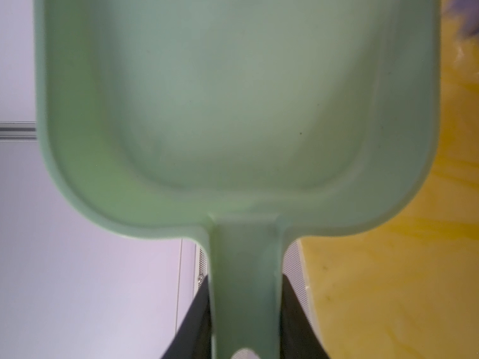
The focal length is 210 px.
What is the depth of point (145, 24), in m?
0.09
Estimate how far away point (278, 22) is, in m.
0.09
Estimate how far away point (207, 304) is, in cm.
7.6
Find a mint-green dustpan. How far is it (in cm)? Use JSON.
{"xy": [238, 103], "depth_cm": 9.6}
